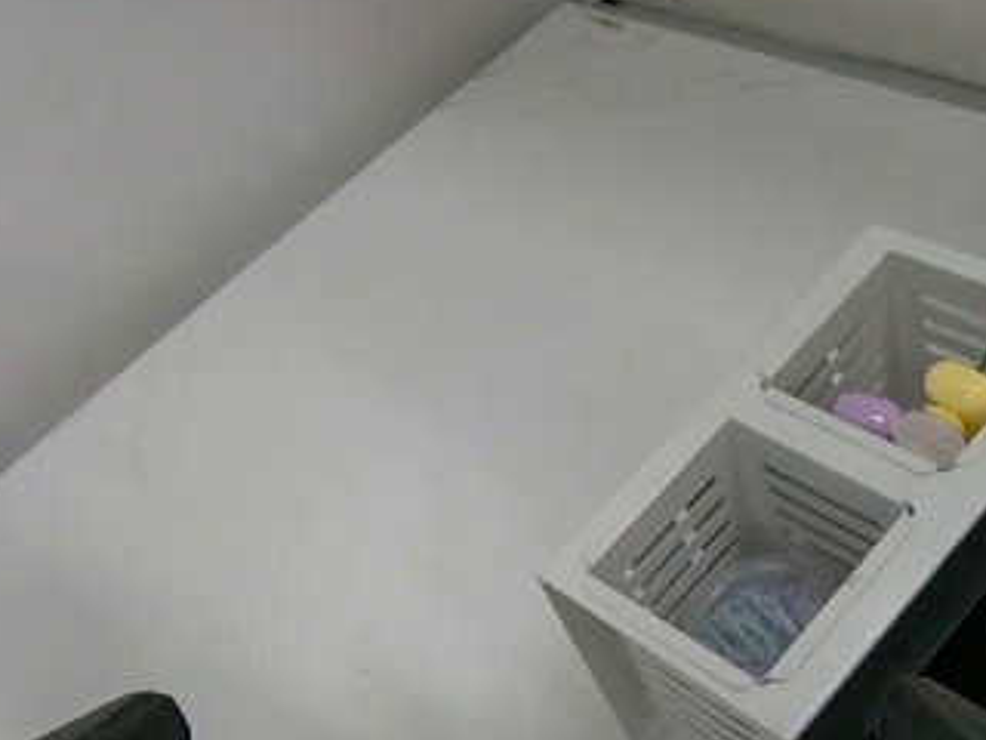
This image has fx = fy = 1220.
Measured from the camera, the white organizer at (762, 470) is 16.7 in away.
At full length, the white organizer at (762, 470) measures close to 8.9 in.
